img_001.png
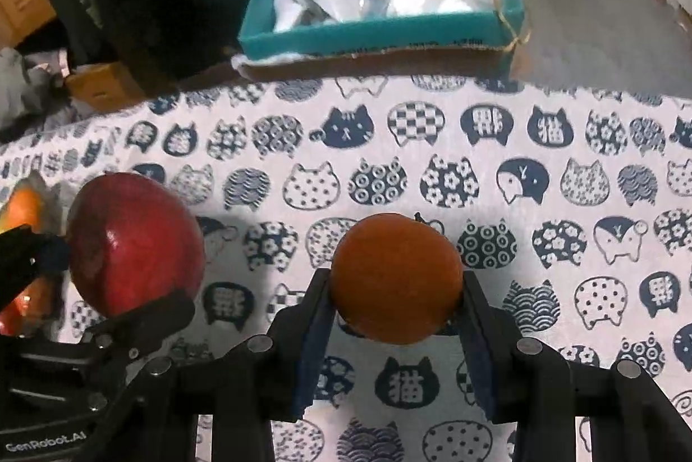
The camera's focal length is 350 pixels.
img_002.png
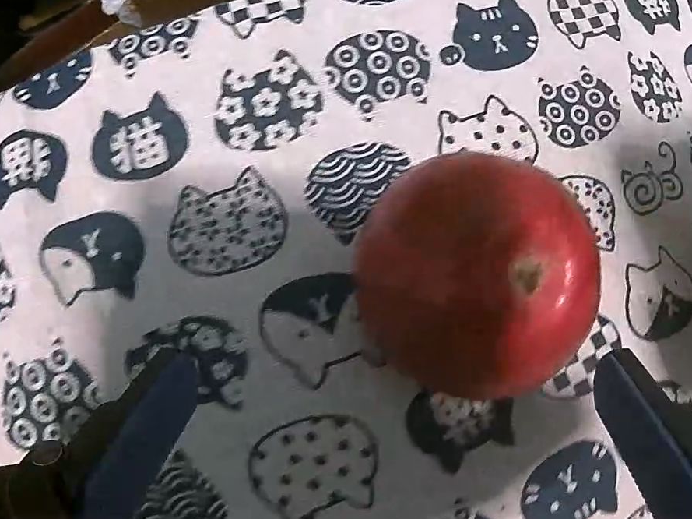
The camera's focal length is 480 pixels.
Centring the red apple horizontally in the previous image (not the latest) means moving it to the right.
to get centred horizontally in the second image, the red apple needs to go left.
